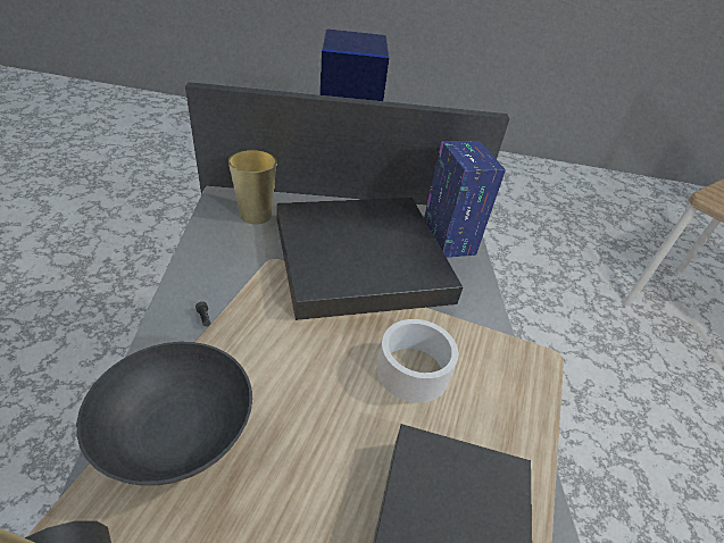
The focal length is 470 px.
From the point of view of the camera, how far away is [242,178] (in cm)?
72.4

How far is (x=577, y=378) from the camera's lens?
4.817ft

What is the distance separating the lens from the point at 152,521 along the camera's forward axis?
419mm

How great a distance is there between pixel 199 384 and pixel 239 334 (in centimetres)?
9.4

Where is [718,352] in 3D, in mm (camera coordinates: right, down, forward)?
(1228, 283, 1625)

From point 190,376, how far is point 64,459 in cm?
85.2

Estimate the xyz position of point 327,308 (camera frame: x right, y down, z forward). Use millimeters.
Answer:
(-47, 51, 629)

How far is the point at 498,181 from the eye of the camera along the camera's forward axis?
0.695 meters

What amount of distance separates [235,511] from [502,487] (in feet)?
0.836

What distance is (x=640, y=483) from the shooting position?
47.95 inches

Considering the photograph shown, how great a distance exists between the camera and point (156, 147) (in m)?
2.306

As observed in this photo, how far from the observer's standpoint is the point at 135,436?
475 millimetres

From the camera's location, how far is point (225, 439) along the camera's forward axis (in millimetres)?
471
